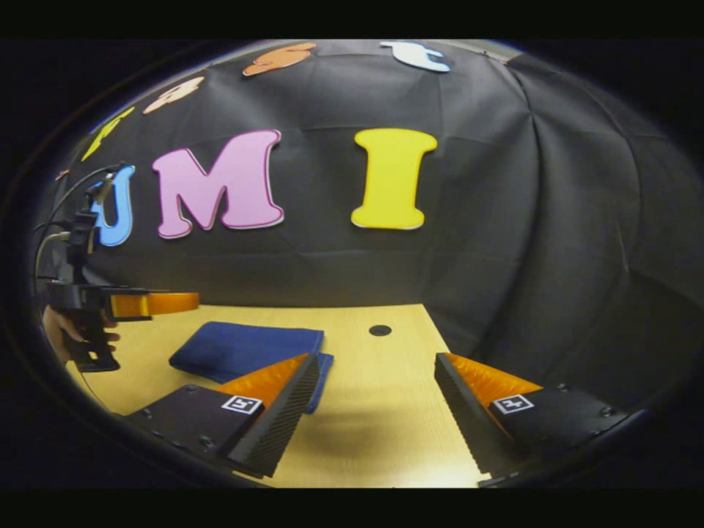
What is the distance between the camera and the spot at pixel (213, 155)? Around 447 mm.
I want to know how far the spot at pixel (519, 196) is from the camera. Around 444 mm.
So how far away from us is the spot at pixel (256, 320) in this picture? Around 623 mm.
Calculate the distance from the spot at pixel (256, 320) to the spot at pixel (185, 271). Around 292 mm.
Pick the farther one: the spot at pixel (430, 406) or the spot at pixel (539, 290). The spot at pixel (539, 290).
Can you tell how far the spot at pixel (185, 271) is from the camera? Around 594 mm.
